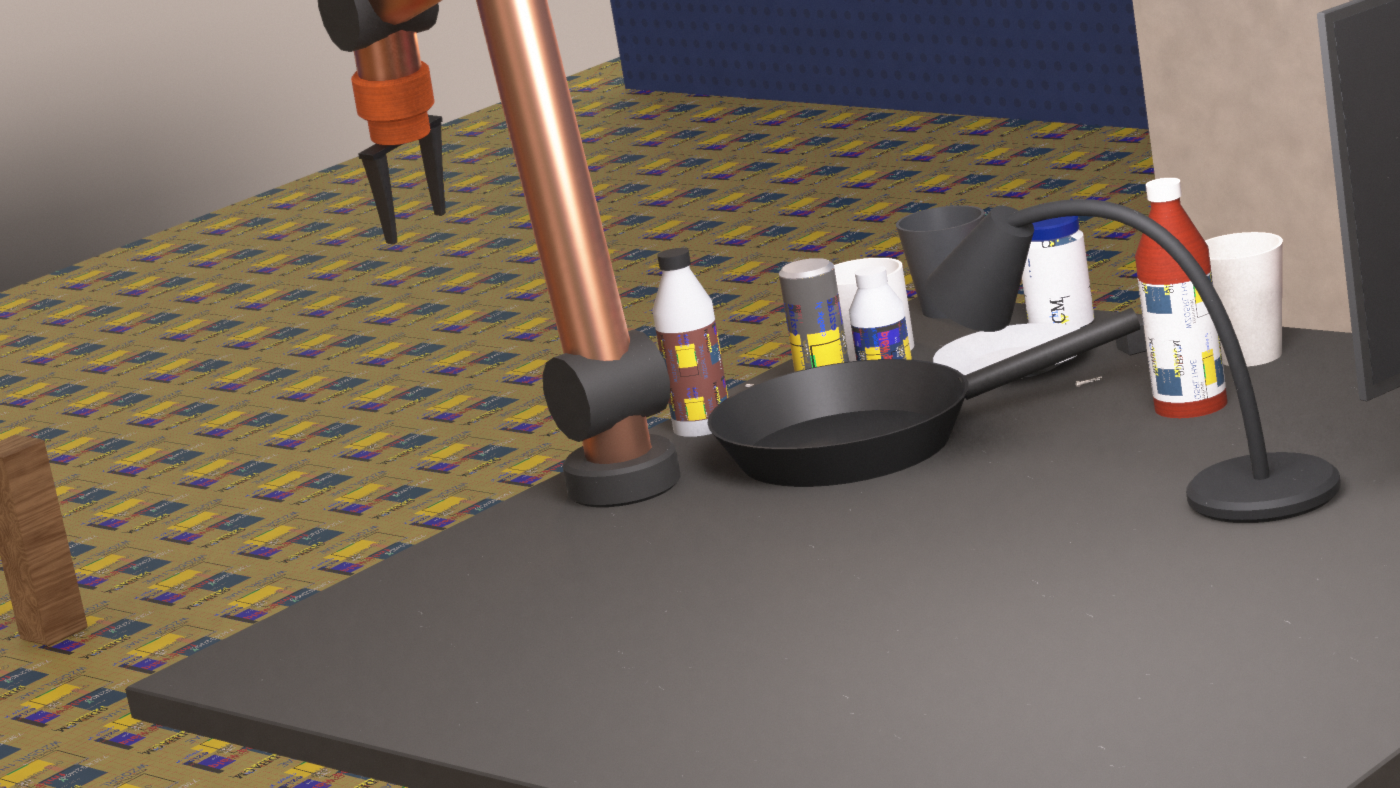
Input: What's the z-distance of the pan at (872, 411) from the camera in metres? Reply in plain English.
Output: The camera sees the pan at (872, 411) at a depth of 3.16 m.
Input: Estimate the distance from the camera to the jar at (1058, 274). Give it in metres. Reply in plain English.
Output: The depth of the jar at (1058, 274) is 3.28 m.
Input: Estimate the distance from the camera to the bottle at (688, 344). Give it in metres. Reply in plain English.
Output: The bottle at (688, 344) is at a depth of 3.16 m.
